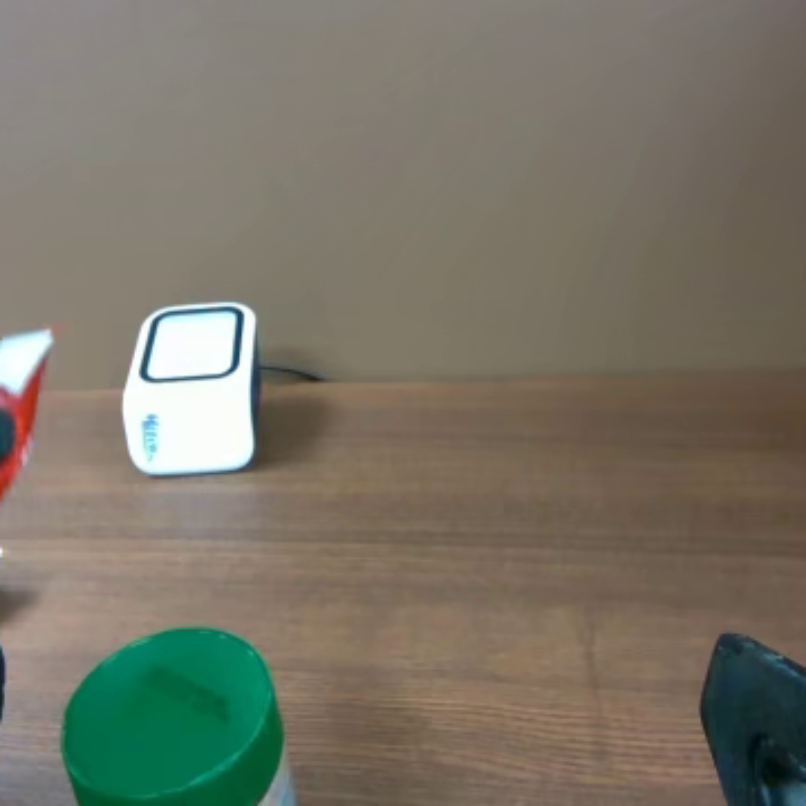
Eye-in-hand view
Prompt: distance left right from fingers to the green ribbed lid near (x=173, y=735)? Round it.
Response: 0.05 meters to the left.

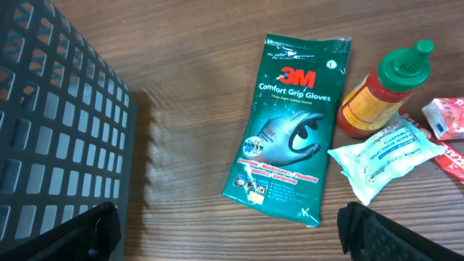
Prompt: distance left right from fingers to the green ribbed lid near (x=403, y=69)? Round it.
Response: 0.16 meters to the right.

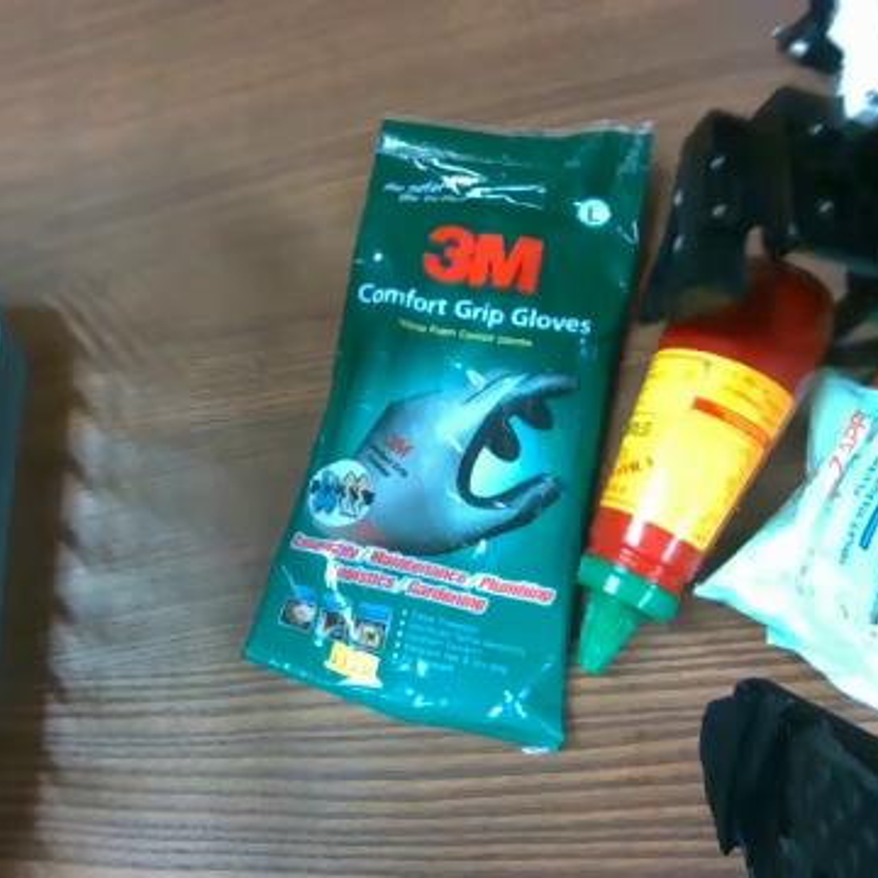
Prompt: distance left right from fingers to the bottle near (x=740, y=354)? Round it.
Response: 0.15 meters to the right.

